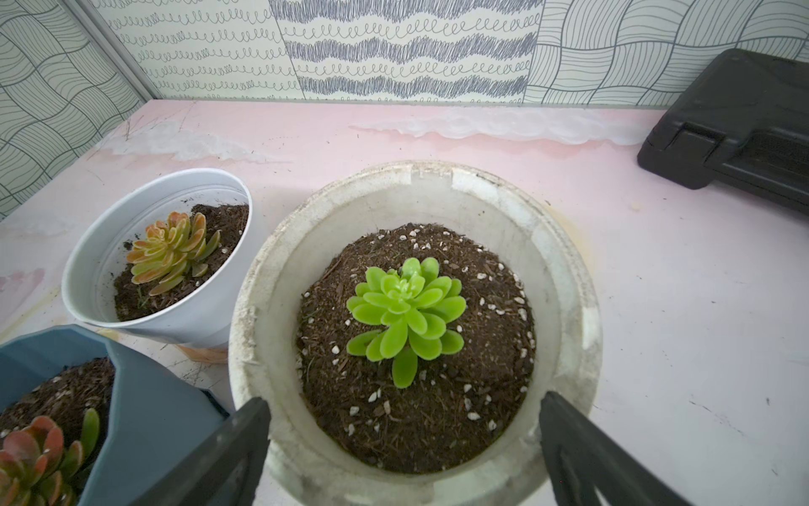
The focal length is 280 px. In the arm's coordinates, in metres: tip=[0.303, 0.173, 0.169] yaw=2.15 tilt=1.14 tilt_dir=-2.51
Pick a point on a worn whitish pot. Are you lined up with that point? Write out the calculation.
Worn whitish pot: pixel (569, 272)
Going straight down, the gripper lands at: (413, 432)
Error right in the image: about 0.076 m
Error up in the image: about 0.053 m
Image right, in the arm's axes = (cos(yaw), sin(yaw)) = (cos(2.15), sin(2.15)) = (-0.547, 0.837)
Image up, in the arm's axes = (-sin(yaw), cos(yaw)) = (-0.837, -0.547)
Move = error right * image right + error up * image up = 0.076 * (-0.547, 0.837) + 0.053 * (-0.837, -0.547) = (-0.086, 0.035) m
Goal = tip + move = (0.303, 0.173) + (-0.086, 0.035) = (0.217, 0.208) m
Length of the move = sqrt((-0.086)^2 + 0.035^2) = 0.093 m
Lined up (within 0.02 m)? 0.093 >= 0.02, so no
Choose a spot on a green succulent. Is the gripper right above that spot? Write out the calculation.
Green succulent: pixel (405, 313)
Going straight down, the gripper lands at: (413, 432)
Error right in the image: about -0.002 m
Error up in the image: about 0.047 m
Image right, in the arm's axes = (cos(yaw), sin(yaw)) = (cos(2.15), sin(2.15)) = (-0.547, 0.837)
Image up, in the arm's axes = (-sin(yaw), cos(yaw)) = (-0.837, -0.547)
Move = error right * image right + error up * image up = -0.002 * (-0.547, 0.837) + 0.047 * (-0.837, -0.547) = (-0.038, -0.027) m
Goal = tip + move = (0.303, 0.173) + (-0.038, -0.027) = (0.265, 0.146) m
Length of the move = sqrt((-0.038)^2 + (-0.027)^2) = 0.047 m
Lined up (within 0.02 m)? 0.047 >= 0.02, so no
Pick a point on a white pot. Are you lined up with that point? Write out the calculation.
White pot: pixel (87, 272)
Going straight down, the gripper lands at: (413, 432)
Error right in the image: about -0.235 m
Error up in the image: about 0.093 m
Image right, in the arm's axes = (cos(yaw), sin(yaw)) = (cos(2.15), sin(2.15)) = (-0.547, 0.837)
Image up, in the arm's axes = (-sin(yaw), cos(yaw)) = (-0.837, -0.547)
Move = error right * image right + error up * image up = -0.235 * (-0.547, 0.837) + 0.093 * (-0.837, -0.547) = (0.051, -0.248) m
Goal = tip + move = (0.303, 0.173) + (0.051, -0.248) = (0.354, -0.075) m
Length of the move = sqrt(0.051^2 + (-0.248)^2) = 0.253 m
Lined up (within 0.02 m)? 0.253 >= 0.02, so no
